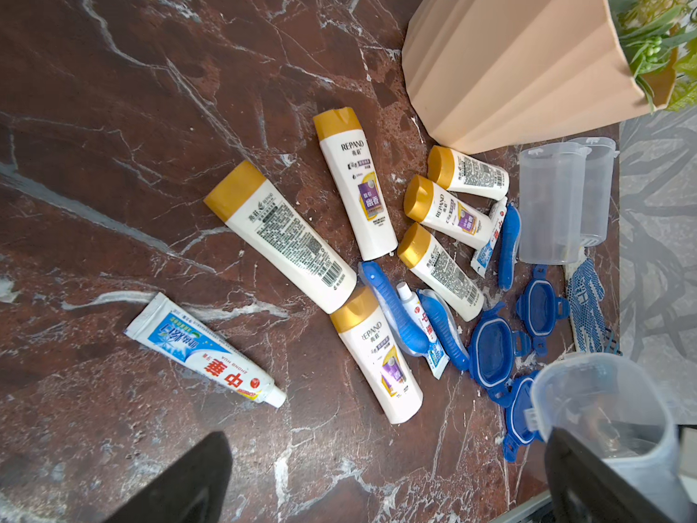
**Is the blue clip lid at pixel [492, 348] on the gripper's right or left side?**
right

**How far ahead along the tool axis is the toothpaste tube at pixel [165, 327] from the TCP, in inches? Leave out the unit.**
3.8

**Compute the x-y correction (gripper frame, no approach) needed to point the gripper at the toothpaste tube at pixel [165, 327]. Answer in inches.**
5.4 to the left, 1.2 down

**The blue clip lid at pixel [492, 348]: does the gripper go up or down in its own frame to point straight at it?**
down

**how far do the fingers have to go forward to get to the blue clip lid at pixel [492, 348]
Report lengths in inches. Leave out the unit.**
10.1

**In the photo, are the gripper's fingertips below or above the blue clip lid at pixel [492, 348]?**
below

